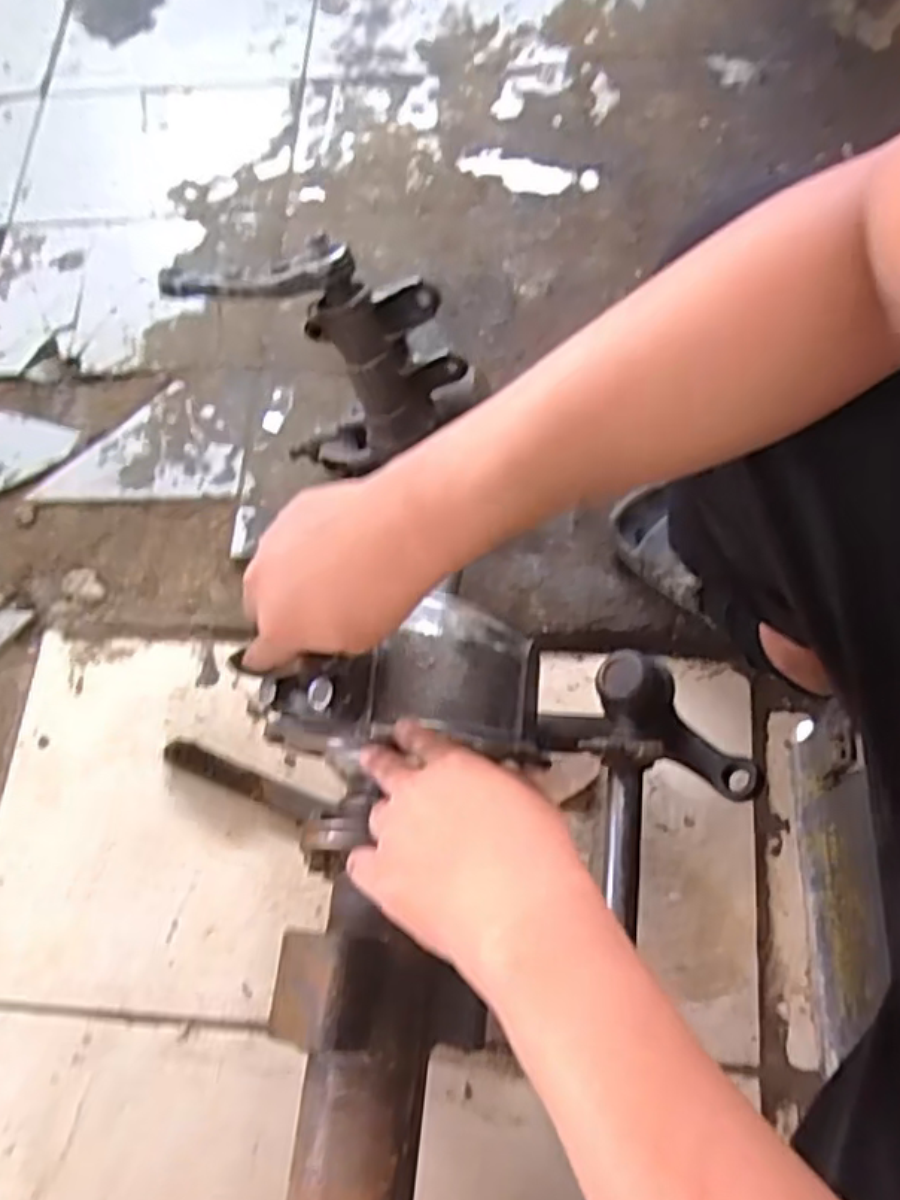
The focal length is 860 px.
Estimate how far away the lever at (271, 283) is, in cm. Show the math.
Edge pixels: (165, 296), (355, 262)
True span ≈ 17.4 cm
Span in the image = √((355 − 165)² + (296 − 262)²) = 193 px
Distance from the camera = focal length × true span / span in the image = 860 × 17.4 / 193 = 77.5 cm
